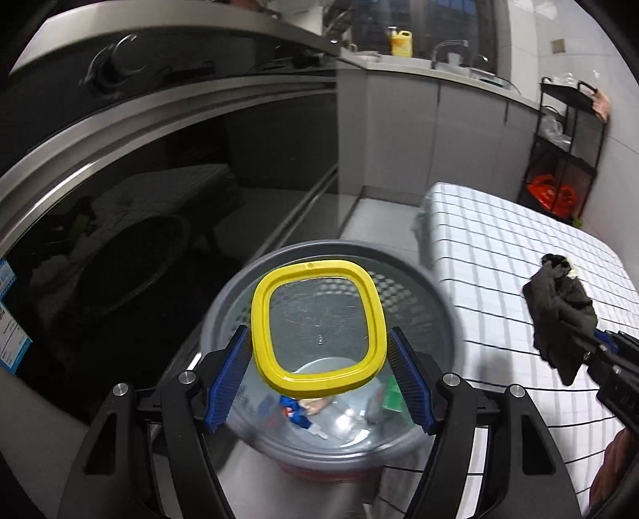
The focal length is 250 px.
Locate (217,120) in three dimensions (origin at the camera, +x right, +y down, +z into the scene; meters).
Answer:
(-0.132, -0.189, 0.255)

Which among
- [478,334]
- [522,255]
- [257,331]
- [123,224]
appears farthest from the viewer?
[522,255]

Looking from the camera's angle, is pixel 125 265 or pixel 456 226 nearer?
pixel 125 265

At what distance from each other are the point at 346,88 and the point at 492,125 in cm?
75.5

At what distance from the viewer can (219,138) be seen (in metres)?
0.271

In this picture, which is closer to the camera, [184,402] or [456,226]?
[184,402]

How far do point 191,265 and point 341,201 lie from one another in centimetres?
73.2

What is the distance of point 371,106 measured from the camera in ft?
3.292

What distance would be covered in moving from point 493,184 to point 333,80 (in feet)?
3.217

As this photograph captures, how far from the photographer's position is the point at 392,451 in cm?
13.4

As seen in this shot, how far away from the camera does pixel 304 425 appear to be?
0.351m

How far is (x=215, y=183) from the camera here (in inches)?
11.47

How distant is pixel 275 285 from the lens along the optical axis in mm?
118

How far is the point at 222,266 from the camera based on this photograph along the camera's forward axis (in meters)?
0.348

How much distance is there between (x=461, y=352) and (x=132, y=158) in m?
0.361

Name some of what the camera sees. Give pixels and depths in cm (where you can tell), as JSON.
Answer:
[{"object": "grey perforated bin", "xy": [428, 281], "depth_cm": 25.8}, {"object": "yellow-rimmed clear lid", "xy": [317, 325]}, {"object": "black shelf rack", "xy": [566, 139]}]

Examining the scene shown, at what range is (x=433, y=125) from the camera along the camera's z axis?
0.952 meters

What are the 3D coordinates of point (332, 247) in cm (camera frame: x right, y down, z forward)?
(1.6, -2.6, 32.0)
